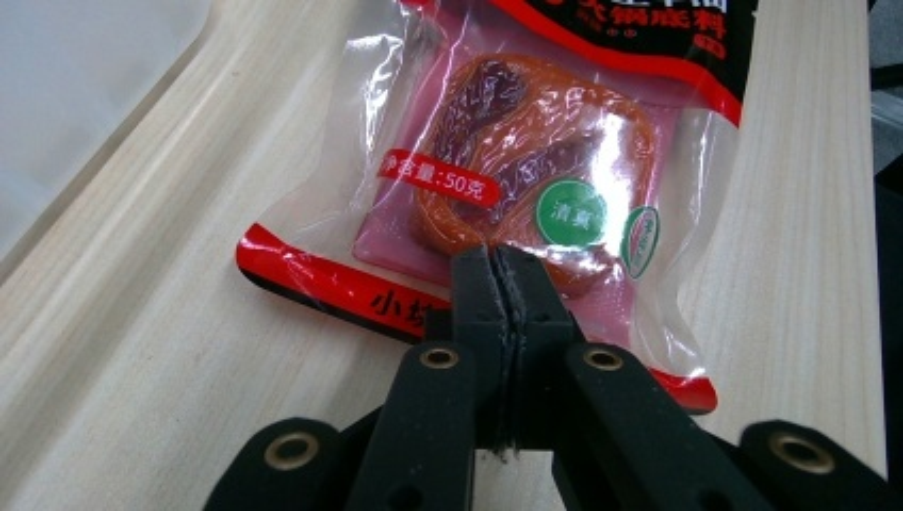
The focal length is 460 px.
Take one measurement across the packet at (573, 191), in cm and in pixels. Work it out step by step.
True size ≈ 12.2 cm
Endpoints: (318, 167), (718, 206)
Apparent size = sqrt((718 - 318)^2 + (206 - 167)^2) = 402 px
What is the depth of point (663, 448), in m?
0.050
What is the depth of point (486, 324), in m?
0.071
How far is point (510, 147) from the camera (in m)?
0.094
